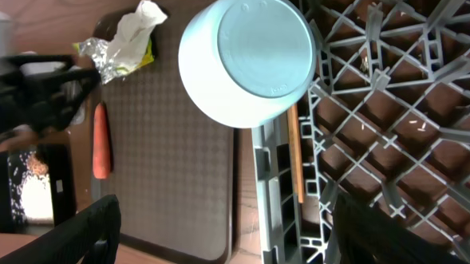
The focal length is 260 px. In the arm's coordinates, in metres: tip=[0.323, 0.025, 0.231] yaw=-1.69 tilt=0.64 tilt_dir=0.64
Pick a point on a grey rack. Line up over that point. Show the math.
Grey rack: at (445, 73)
Going straight down, the gripper lands at: (318, 156)
Offset right in the image ≈ 0.107 m
Offset up in the image ≈ 0.078 m
Image right, in the arm's axes = (cos(yaw), sin(yaw)) = (cos(-1.69), sin(-1.69)) = (-0.119, -0.993)
Image up, in the arm's axes = (-sin(yaw), cos(yaw)) = (0.993, -0.119)
Move = offset right × image right + offset up × image up = 0.107 × (-0.119, -0.993) + 0.078 × (0.993, -0.119) = (0.065, -0.116) m
Goal = tip + move = (0.323, 0.025) + (0.065, -0.116) = (0.388, -0.091) m
Length of the move = √(0.065² + (-0.116)²) = 0.133 m
Lined up before moving (within 0.02 m)? 0.133 ≥ 0.02, so no
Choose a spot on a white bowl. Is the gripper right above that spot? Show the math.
White bowl: at (246, 51)
Going straight down, the gripper lands at: (318, 156)
Offset right in the image ≈ -0.032 m
Offset up in the image ≈ 0.088 m
Image right, in the arm's axes = (cos(yaw), sin(yaw)) = (cos(-1.69), sin(-1.69)) = (-0.119, -0.993)
Image up, in the arm's axes = (-sin(yaw), cos(yaw)) = (0.993, -0.119)
Move = offset right × image right + offset up × image up = -0.032 × (-0.119, -0.993) + 0.088 × (0.993, -0.119) = (0.091, 0.021) m
Goal = tip + move = (0.323, 0.025) + (0.091, 0.021) = (0.414, 0.046) m
Length of the move = √(0.091² + 0.021²) = 0.093 m
Lined up (within 0.02 m)? 0.093 ≥ 0.02, so no
